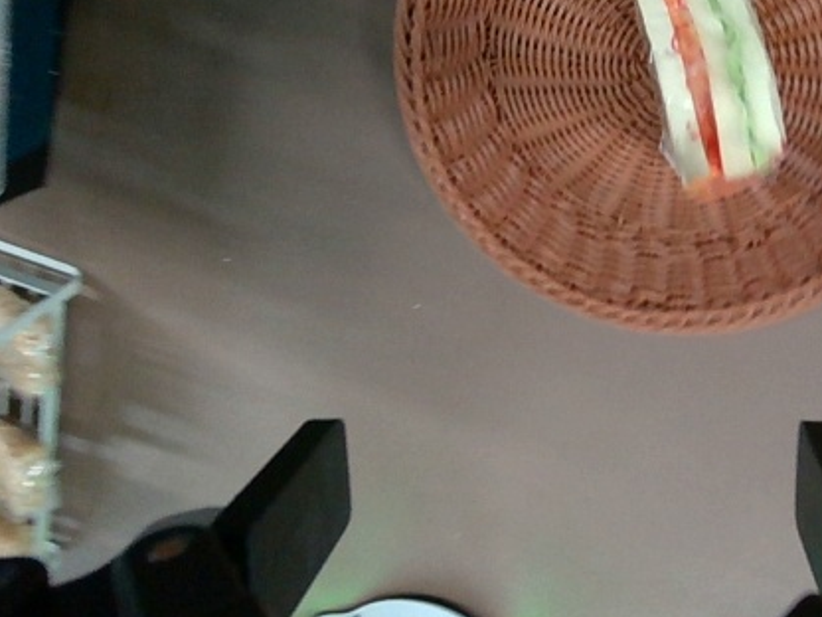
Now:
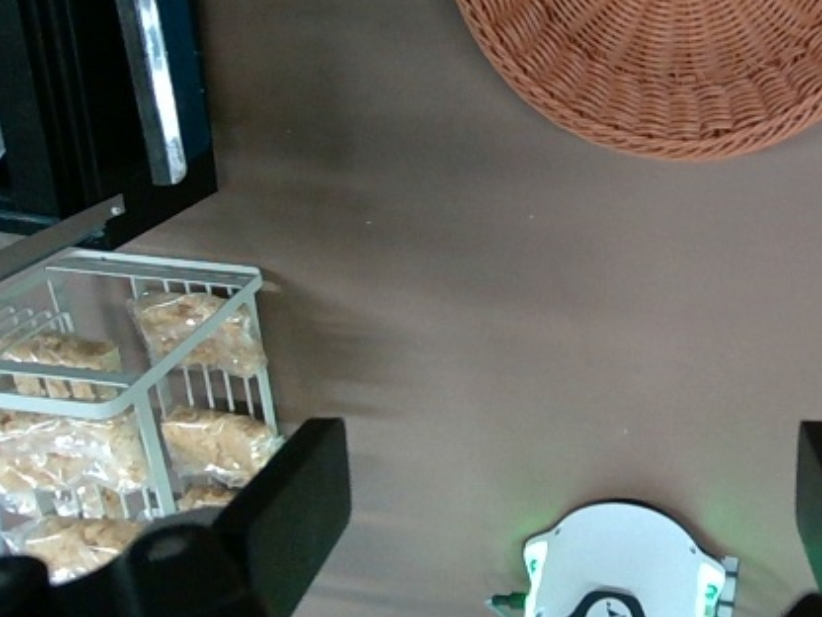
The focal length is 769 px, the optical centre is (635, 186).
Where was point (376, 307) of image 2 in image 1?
[211, 346]
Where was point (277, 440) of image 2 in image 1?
[55, 462]
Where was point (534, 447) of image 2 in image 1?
[353, 526]
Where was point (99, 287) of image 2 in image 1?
out of view
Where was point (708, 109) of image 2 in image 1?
[642, 270]
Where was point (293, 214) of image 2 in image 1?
[136, 225]
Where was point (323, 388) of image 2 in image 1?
[122, 410]
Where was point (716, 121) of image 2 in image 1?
[647, 289]
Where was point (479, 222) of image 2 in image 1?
[355, 294]
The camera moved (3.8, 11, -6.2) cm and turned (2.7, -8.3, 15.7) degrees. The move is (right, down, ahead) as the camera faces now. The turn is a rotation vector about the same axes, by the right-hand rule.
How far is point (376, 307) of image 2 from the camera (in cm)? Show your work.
Match in image 1: (211, 346)
Lens distortion: small
Corrected for the turn = (211, 346) rotated by (-2.7, 8.3, -15.7) degrees = (400, 462)
Parallax in y = 462 - 307 = 155 px
Pixels from centre = 462 - 186 = 276 px
Depth = (focal length × move down - pixels from centre × move ahead) / parallax = (769 × 11 - 276 × (-6.2)) / 155 = (8459 - (-1711.2)) / 155 = 10170.2 / 155 = 65.6 cm
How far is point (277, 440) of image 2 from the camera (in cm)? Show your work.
Match in image 1: (55, 462)
Lens distortion: small
Corrected for the turn = (55, 462) rotated by (-2.7, 8.3, -15.7) degrees = (294, 602)
Parallax in y = 602 - 440 = 162 px
Pixels from centre = 602 - 186 = 416 px
Depth = (focal length × move down - pixels from centre × move ahead) / parallax = (769 × 11 - 416 × (-6.2)) / 162 = (8459 - (-2579.2)) / 162 = 11038.2 / 162 = 68.1 cm
